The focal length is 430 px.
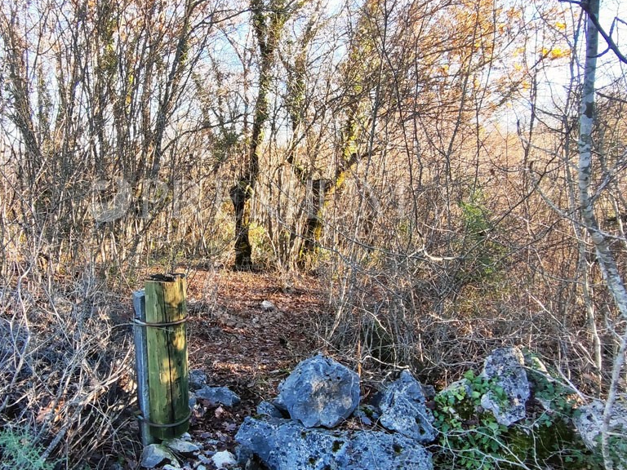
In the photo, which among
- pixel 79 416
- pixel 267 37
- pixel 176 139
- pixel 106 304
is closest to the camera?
pixel 79 416

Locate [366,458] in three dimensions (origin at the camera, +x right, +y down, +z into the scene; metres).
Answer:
(0.31, 1.38, 2.70)

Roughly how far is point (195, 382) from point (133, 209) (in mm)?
2193

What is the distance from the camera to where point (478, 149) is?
164 inches

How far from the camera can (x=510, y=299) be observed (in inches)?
165

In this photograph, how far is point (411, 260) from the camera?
4.20 m

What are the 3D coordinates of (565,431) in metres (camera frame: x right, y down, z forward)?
(1.52, 1.22, 2.91)

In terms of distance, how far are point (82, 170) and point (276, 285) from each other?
3.62m

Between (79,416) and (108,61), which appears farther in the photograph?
(108,61)

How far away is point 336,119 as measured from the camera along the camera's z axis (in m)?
5.38

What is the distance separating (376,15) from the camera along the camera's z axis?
430 centimetres

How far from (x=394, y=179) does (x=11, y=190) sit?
4.00 meters

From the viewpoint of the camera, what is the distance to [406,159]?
457 centimetres

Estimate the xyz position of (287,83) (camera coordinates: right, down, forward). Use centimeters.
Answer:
(-44, -232, 680)

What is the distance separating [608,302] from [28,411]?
14.4 ft

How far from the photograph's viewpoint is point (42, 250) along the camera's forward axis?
3707 millimetres

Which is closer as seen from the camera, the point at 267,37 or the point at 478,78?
the point at 478,78

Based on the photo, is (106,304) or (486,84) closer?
(106,304)

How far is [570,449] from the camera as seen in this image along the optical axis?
2790 millimetres

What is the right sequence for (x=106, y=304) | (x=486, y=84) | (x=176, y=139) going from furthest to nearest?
(x=176, y=139) > (x=486, y=84) > (x=106, y=304)

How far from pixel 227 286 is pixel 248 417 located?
3.67 metres

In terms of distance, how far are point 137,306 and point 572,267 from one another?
3802 millimetres

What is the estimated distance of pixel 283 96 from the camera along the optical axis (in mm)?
6893
